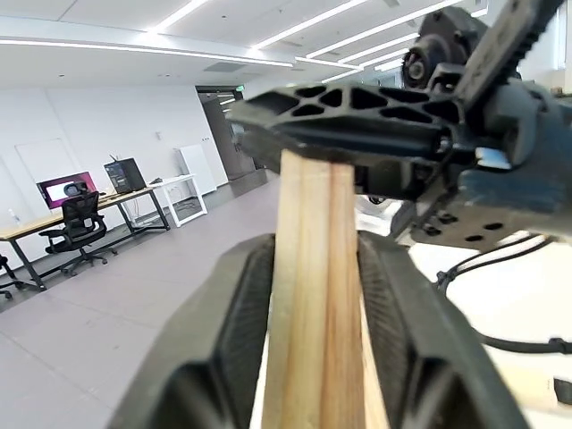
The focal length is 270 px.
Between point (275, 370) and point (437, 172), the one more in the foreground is point (275, 370).
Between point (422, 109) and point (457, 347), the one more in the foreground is point (457, 347).
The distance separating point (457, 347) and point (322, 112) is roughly 8.3 centimetres.
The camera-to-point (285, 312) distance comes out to 8.6 centimetres.
